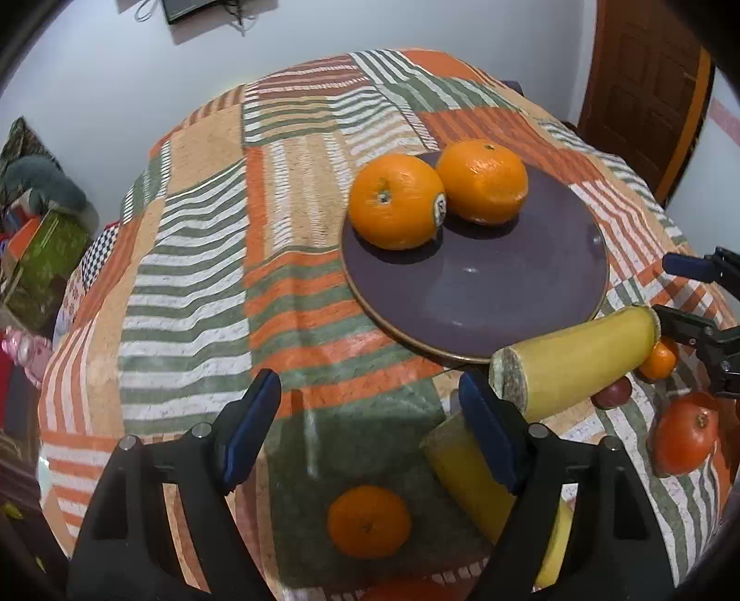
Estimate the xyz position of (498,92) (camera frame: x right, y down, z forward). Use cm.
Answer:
(22.3, -36.3, 36.6)

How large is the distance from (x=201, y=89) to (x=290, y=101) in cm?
89.1

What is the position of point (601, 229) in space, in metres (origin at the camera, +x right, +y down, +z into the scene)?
(0.173, -0.052, 0.158)

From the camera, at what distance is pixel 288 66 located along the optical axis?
0.819 metres

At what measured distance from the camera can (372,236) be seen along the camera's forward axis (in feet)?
0.572

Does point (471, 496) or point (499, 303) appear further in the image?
point (499, 303)

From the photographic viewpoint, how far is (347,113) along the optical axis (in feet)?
1.053

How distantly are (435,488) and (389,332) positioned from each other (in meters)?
0.091

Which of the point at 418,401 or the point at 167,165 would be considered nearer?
the point at 418,401

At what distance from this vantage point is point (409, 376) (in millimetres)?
148

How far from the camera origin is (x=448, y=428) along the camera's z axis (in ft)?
0.365

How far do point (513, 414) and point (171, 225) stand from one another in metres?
0.339

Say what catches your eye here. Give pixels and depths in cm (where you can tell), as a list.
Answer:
- stickered orange (395, 208): 15.7 cm
- red tomato-like fruit (684, 437)
- small orange (369, 521): 9.0 cm
- larger orange (481, 181): 15.8 cm

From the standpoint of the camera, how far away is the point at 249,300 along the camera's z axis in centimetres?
19.1

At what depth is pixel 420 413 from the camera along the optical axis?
0.451 feet

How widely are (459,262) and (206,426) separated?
0.169 metres

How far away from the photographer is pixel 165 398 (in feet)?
0.507

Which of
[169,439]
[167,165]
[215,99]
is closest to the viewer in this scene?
[169,439]
